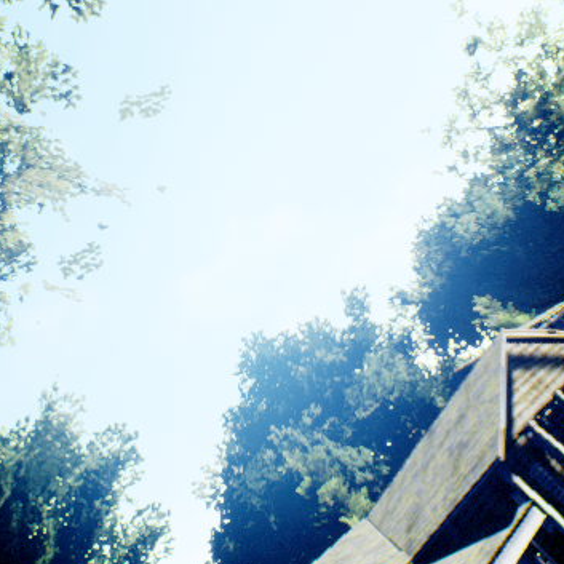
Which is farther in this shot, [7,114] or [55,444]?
[55,444]

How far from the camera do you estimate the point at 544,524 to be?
923 inches

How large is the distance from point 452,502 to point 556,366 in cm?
720

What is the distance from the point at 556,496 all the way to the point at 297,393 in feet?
110

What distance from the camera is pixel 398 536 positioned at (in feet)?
55.9

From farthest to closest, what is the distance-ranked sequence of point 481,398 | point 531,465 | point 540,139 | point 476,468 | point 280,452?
point 280,452 → point 540,139 → point 531,465 → point 481,398 → point 476,468

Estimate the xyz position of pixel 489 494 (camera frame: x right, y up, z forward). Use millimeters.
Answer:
(6647, -6692, 18078)

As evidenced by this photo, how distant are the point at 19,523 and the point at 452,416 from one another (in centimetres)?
3047

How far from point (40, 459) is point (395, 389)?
95.6ft

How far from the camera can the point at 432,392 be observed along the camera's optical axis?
169ft

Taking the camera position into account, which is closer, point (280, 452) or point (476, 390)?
point (476, 390)

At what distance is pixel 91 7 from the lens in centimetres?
898

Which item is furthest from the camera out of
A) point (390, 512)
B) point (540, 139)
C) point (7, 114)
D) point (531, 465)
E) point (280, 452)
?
point (280, 452)

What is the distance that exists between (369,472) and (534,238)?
50564 mm

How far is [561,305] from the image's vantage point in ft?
129

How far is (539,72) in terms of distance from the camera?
3515 centimetres

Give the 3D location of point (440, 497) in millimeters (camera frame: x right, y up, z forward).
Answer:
(4212, -5678, 15021)

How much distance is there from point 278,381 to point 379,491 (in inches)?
600

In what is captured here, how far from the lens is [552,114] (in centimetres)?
3375

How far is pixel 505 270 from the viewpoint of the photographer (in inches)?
3203

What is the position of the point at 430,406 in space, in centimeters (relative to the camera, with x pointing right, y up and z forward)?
(1400, -1144, 5183)

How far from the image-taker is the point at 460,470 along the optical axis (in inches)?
570

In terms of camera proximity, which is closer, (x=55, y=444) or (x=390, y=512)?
(x=390, y=512)
